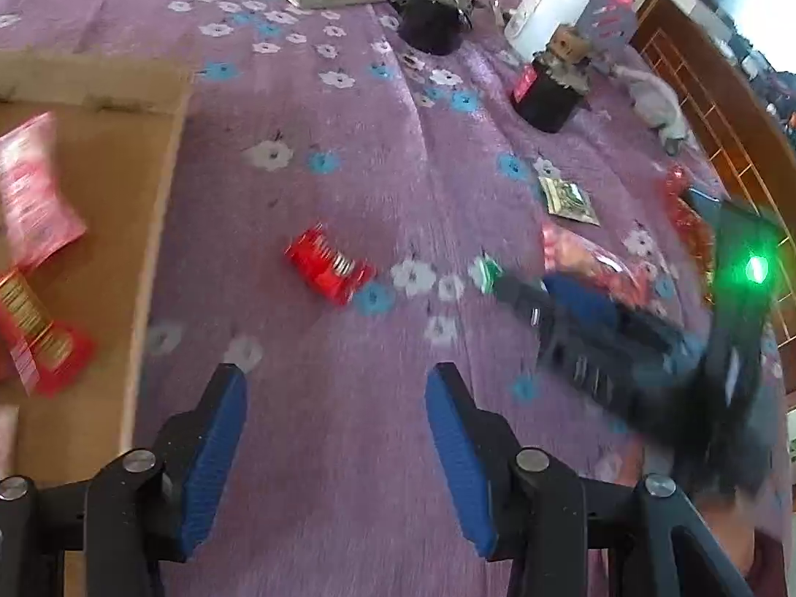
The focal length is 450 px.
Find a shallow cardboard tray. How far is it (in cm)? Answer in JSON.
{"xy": [153, 247], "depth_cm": 18.0}
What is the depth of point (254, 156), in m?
0.263
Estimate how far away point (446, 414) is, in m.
0.100
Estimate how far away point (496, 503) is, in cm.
6.9
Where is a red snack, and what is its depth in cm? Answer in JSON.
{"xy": [328, 265], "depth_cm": 22.5}
